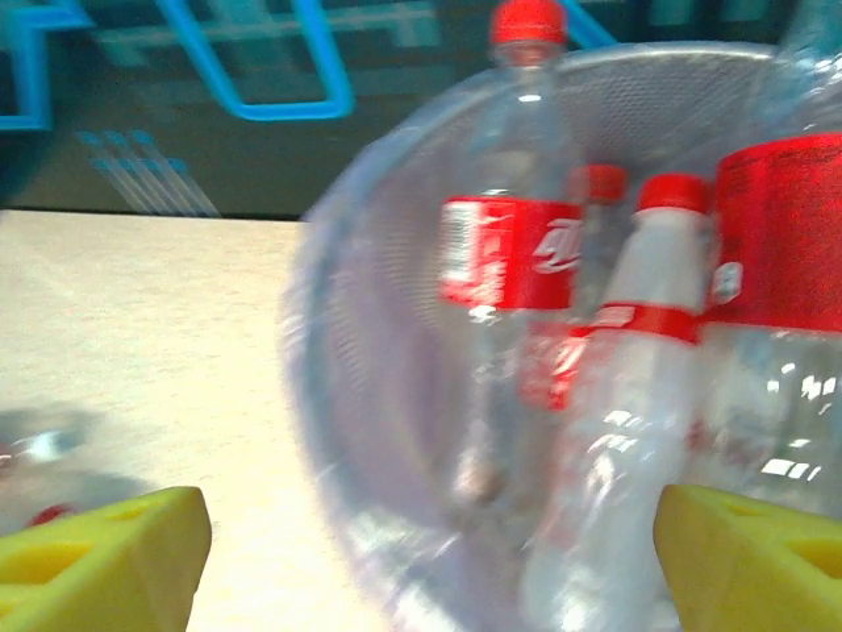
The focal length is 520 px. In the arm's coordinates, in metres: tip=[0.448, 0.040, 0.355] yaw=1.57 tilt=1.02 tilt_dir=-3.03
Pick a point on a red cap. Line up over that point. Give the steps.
Red cap: pixel (667, 190)
Going straight down, the gripper lands at: (469, 556)
Offset right in the picture ~ 0.093 m
Offset up in the picture ~ 0.149 m
Picture right, in the arm's axes = (cos(yaw), sin(yaw)) = (cos(1.57), sin(1.57)) = (0.001, 1.000)
Picture up, in the arm's axes = (-sin(yaw), cos(yaw)) = (-1.000, 0.001)
Move = offset right * picture right + offset up * picture up = 0.093 * (0.001, 1.000) + 0.149 * (-1.000, 0.001) = (-0.149, 0.093) m
New position = tip + move = (0.448, 0.040) + (-0.149, 0.093) = (0.299, 0.133) m
Length of the move = sqrt((-0.149)**2 + 0.093**2) = 0.176 m
Already lined up (within 0.02 m)? 0.176 >= 0.02, so no
